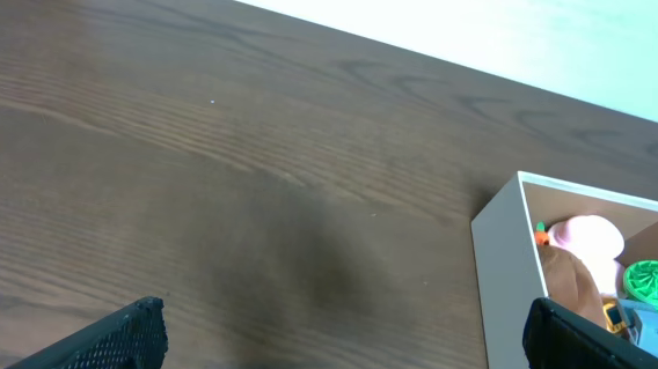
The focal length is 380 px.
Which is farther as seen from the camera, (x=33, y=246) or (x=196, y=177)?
(x=196, y=177)

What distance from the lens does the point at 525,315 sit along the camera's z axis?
301mm

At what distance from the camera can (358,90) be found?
55.7 centimetres

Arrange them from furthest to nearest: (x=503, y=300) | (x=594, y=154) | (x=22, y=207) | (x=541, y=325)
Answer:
(x=594, y=154) → (x=22, y=207) → (x=503, y=300) → (x=541, y=325)

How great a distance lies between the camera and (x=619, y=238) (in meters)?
0.370

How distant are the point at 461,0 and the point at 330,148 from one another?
12.78 inches

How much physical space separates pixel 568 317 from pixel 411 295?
0.310 metres

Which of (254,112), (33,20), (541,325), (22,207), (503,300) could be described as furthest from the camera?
(33,20)

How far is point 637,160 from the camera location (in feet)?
1.912

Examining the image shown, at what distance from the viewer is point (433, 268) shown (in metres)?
0.398

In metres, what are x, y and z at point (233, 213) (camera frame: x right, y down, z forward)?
(-0.100, 0.030, 0.397)

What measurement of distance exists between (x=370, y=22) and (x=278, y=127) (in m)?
0.277

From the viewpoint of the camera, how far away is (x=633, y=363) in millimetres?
61

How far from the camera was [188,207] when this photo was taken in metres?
0.391

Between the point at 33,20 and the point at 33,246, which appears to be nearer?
the point at 33,246

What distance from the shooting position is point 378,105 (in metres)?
0.545

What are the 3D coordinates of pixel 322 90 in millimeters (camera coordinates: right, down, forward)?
(-9, -135, 543)

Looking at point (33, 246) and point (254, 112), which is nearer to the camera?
point (33, 246)

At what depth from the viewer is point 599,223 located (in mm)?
378

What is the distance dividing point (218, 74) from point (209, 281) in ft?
0.994

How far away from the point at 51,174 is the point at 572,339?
1.500 feet

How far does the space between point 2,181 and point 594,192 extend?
588mm

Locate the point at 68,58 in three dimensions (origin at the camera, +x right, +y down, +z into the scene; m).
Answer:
(-0.337, -0.164, 0.493)
